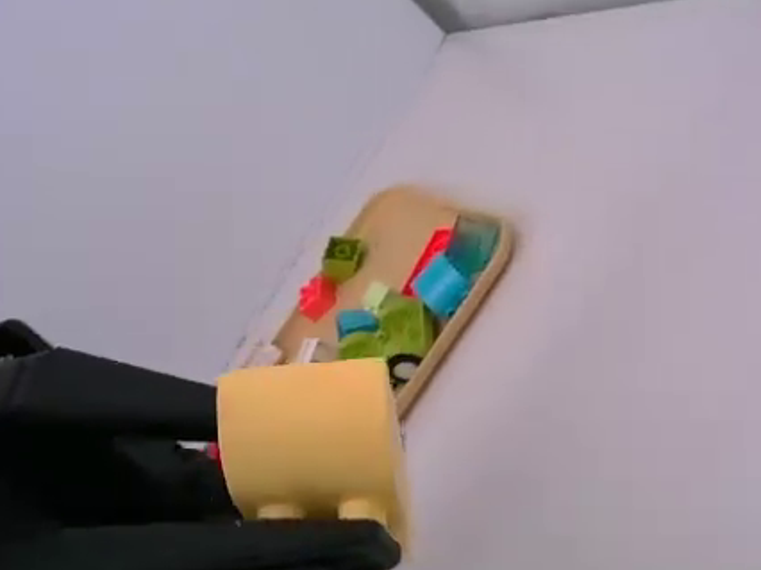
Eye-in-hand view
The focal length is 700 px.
To bring the red block at (320, 292) to the blue block at (443, 286), is the motion to the right or to the left in the image? right
Quick one: the blue block at (443, 286) wider than 2 cm? Answer yes or no. yes
